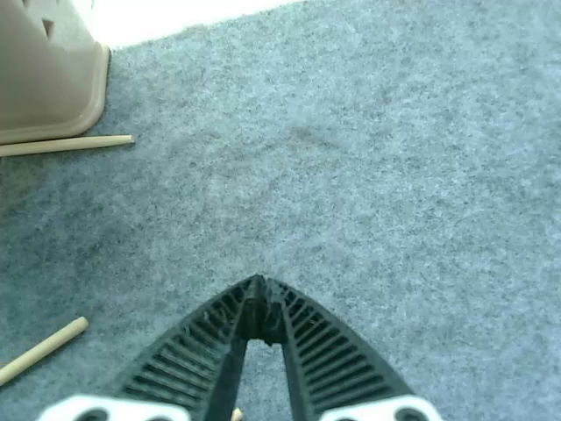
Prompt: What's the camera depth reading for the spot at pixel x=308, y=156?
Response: 194 millimetres.

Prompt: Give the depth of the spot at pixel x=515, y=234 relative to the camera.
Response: 172 millimetres.

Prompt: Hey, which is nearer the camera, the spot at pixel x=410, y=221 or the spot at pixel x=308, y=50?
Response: The spot at pixel x=410, y=221.

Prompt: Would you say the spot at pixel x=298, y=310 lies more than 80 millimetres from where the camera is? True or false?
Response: True.

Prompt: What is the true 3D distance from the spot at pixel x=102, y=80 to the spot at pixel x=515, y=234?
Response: 220 millimetres.

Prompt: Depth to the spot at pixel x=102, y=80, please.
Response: 215 millimetres.

